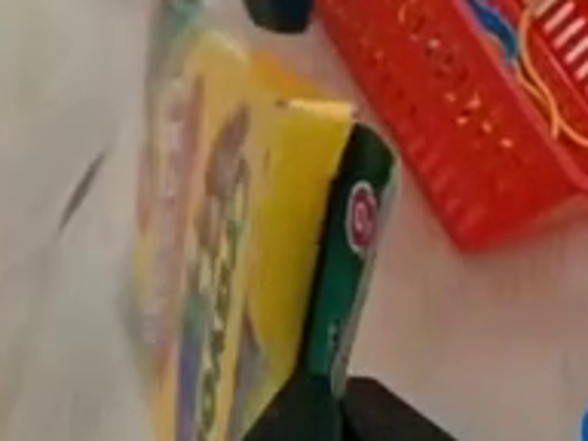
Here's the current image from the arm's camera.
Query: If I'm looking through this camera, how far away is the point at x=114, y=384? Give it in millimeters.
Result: approx. 223 millimeters
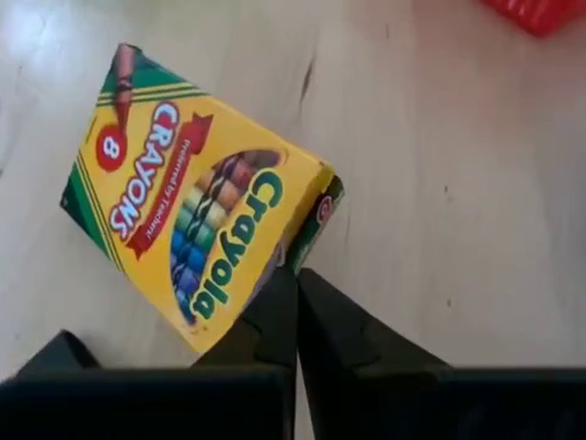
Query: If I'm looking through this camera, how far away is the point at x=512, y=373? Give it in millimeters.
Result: approx. 37 millimeters
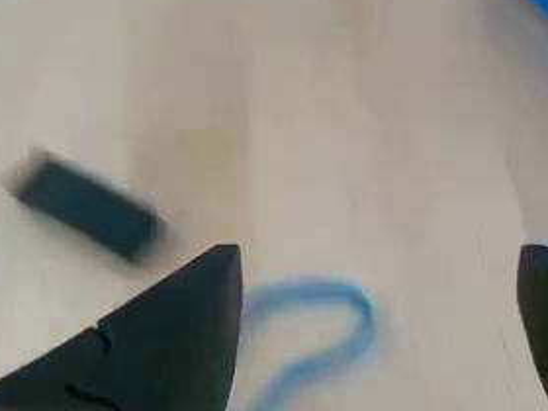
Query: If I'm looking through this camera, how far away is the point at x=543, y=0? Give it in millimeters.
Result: approx. 255 millimeters
